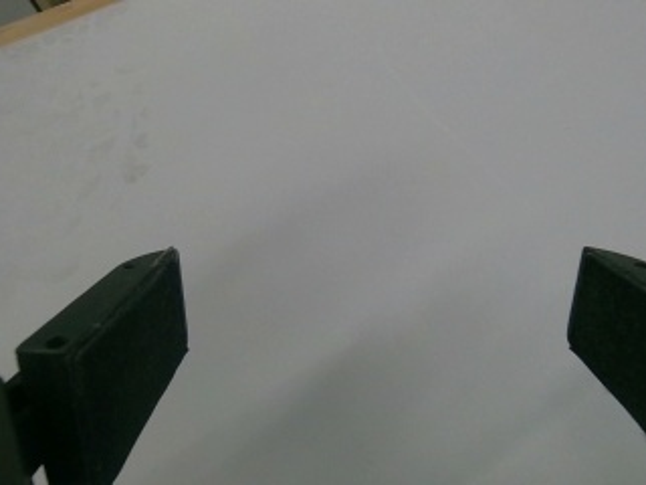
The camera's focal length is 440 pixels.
**How much distance lies between the spot at pixel (449, 178) and the spot at pixel (418, 376), point to point, in inches?**
~3.3 inches

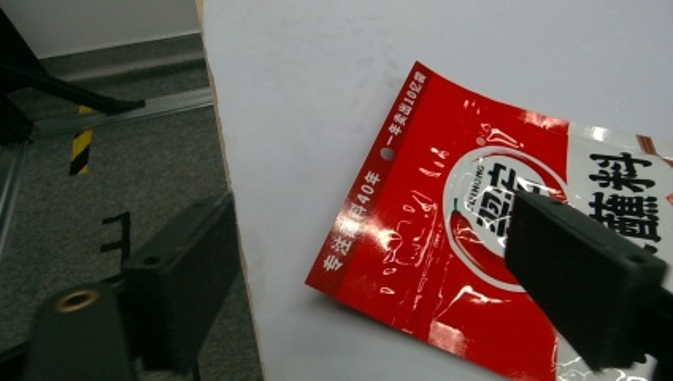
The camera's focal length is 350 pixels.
**How much distance lies between the spot at pixel (384, 270) and the spot at pixel (451, 361), point to point, in inches?**
~1.7 inches

